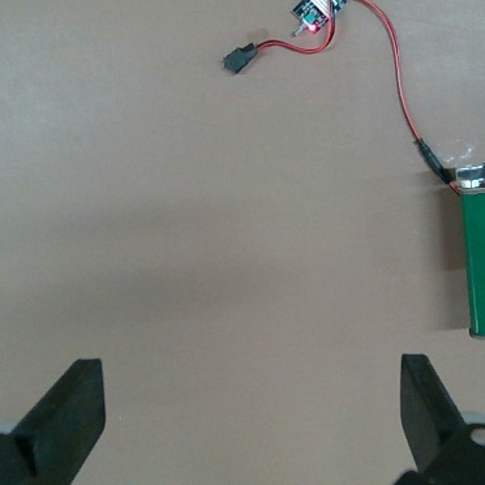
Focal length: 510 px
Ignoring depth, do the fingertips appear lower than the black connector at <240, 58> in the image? Yes
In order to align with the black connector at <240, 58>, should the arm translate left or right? Left
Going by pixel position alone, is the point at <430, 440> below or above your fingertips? Below
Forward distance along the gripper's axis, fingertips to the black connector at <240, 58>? 399 millimeters
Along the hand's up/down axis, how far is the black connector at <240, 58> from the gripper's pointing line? Up 158 millimeters
